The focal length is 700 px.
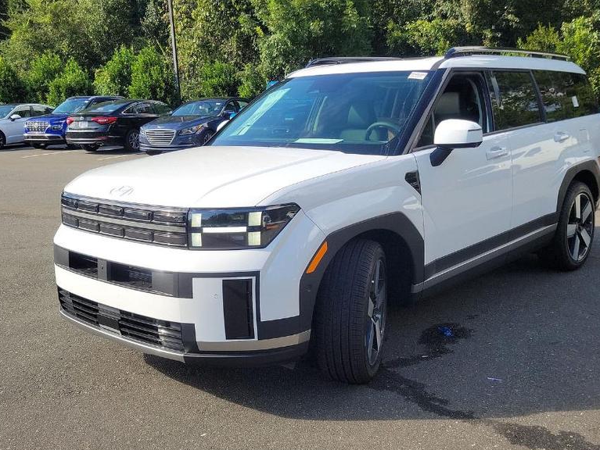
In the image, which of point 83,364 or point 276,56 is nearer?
point 83,364

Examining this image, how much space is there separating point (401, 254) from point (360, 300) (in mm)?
654

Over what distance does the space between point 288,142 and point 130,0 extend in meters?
44.0

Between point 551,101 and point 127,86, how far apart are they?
95.3ft

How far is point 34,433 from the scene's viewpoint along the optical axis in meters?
3.43

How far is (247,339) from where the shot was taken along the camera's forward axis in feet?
10.9

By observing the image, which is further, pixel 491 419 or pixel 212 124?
pixel 212 124

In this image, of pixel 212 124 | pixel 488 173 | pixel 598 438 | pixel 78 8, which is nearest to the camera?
pixel 598 438

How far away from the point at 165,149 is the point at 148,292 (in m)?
14.2

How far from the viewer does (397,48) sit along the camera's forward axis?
31.5 m

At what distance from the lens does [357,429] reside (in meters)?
3.39

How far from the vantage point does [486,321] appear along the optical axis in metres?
4.90

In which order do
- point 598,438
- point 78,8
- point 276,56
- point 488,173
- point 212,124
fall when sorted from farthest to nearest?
point 78,8 > point 276,56 > point 212,124 > point 488,173 > point 598,438

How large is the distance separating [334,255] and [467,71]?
2.00m

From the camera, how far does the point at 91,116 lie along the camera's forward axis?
2018 centimetres

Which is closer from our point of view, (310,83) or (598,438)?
(598,438)

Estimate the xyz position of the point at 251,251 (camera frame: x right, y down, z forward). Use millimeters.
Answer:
(-227, 126, 3265)

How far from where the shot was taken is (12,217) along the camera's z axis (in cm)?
963

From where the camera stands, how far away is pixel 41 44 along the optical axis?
129 ft

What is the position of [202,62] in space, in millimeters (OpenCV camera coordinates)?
(-4563, -7581, 32521)

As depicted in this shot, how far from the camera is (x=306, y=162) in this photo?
12.7 feet

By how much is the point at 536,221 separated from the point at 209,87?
83.0ft

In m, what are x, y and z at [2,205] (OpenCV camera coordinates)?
(-4.59, -0.31, 10.84)
